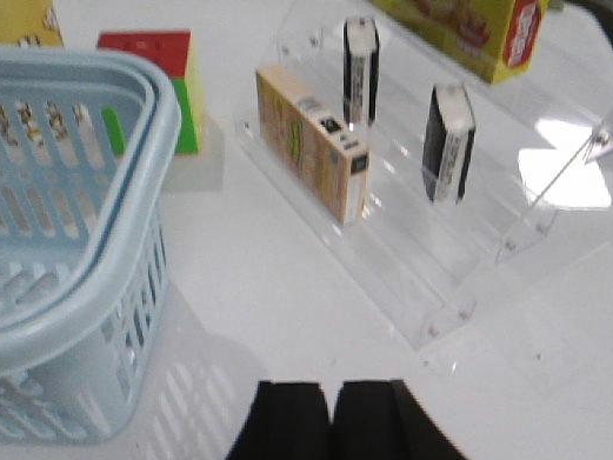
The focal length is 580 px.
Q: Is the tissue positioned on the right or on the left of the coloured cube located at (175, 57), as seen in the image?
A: Right
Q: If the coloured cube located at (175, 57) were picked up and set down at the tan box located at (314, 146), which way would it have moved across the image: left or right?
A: Right
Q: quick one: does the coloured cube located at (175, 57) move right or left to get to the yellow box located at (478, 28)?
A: Right
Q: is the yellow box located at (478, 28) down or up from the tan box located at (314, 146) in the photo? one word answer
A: Up
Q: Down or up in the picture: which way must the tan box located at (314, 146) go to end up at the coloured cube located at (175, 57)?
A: Up
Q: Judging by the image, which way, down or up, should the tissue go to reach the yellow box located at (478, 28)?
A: Up
